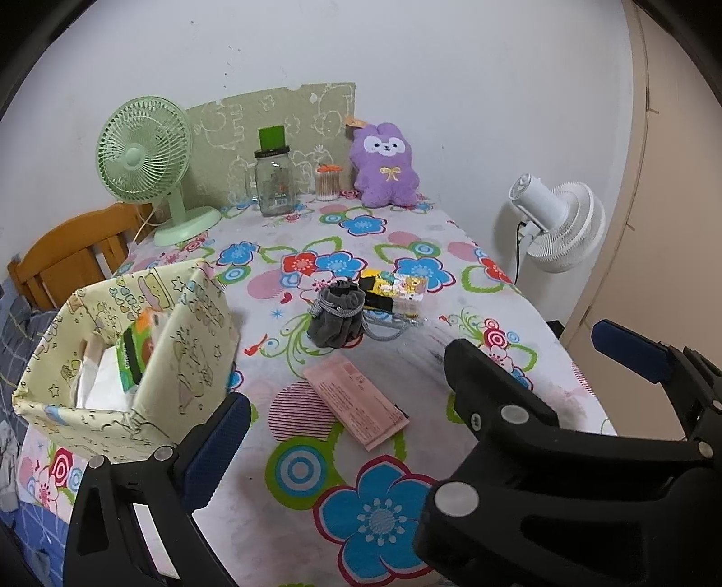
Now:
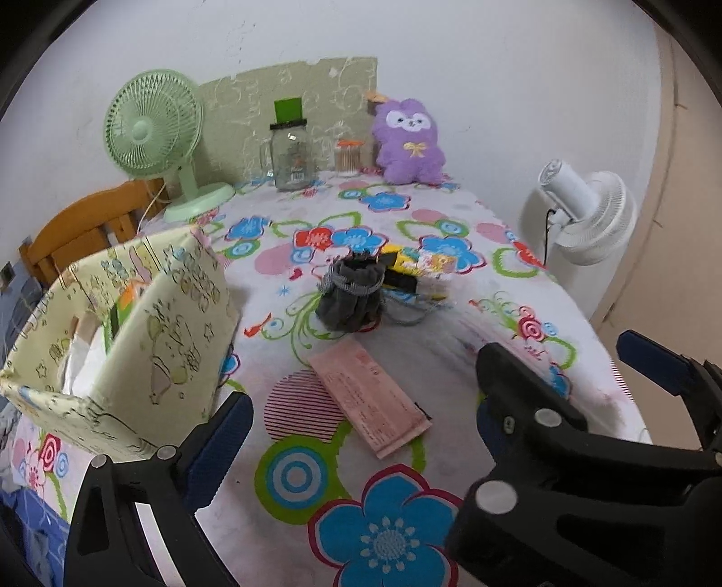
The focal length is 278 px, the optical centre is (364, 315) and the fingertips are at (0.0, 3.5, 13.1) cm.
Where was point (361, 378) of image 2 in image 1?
[348, 386]
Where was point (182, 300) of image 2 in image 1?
[197, 327]
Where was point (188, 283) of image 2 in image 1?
[200, 311]
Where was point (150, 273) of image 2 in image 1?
[158, 300]
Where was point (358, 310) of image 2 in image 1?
[344, 329]
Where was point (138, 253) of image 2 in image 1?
[146, 283]
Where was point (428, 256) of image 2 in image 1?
[402, 279]
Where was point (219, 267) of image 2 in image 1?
[222, 295]
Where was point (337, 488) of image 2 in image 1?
[335, 477]
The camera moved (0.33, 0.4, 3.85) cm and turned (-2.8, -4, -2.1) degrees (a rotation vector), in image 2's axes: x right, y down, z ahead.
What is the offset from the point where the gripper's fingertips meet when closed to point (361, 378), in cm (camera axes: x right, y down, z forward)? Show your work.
Same point in image 1: (348, 386)
Lens distortion: small
Without the rotation = (348, 386) rotated by (2.8, 4, 2.1) degrees = (365, 371)
Disparity in y = 371 − 378 = -7 px, too small to triangulate
Depth by eye ≈ 18.1 cm
Right of the camera = (x − centre x) × depth ÷ focal length = (361 − 364) × 18.1 ÷ 278 = -0.2 cm
Down from the camera = (y − centre y) × depth ÷ focal length = (378 − 315) × 18.1 ÷ 278 = 4.1 cm
From the fingertips = (right, down, depth) − fingertips = (-0.2, 4.1, 18.1) − (0.0, 3.5, 13.1) = (-0.2, 0.6, 5.0) cm
Would closing now pinch that exact spot? no
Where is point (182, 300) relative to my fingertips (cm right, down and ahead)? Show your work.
Same point in image 1: (197, 327)
Lens distortion: too large to triangulate
Depth by eye ≈ 14.2 cm
Right of the camera ≈ -11.0 cm
Down from the camera ≈ -0.9 cm
From the fingertips = (right, down, depth) − fingertips = (-11.0, -0.9, 14.2) − (0.0, 3.5, 13.1) = (-11.0, -4.4, 1.1) cm
Would closing now pinch that exact spot? no
